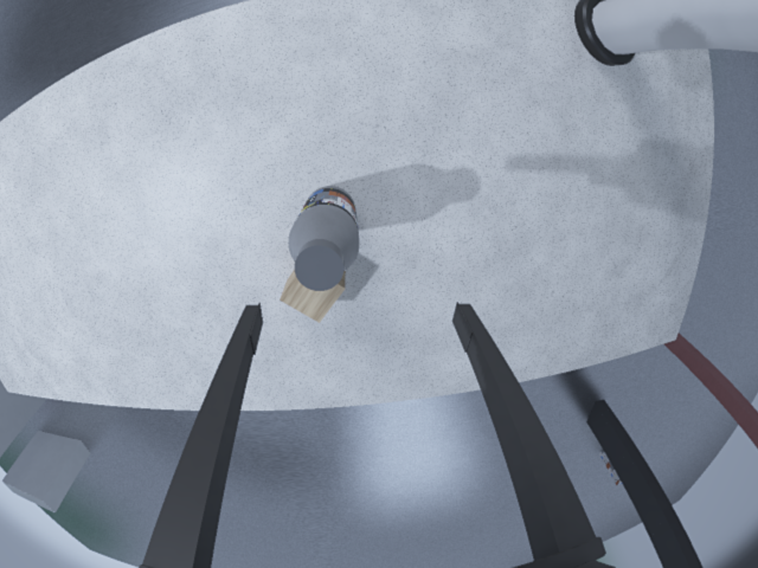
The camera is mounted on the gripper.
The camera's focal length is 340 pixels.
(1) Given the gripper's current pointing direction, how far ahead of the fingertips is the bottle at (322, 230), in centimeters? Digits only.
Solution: 9.0
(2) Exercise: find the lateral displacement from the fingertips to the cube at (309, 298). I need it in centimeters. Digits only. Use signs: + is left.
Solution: 3.4
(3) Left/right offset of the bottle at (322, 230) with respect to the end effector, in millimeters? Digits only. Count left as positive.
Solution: 18
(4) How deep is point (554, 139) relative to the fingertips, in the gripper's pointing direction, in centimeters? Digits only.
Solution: 21.9
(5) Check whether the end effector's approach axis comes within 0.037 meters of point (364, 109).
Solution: No.
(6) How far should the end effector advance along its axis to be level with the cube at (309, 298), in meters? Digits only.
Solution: 0.160
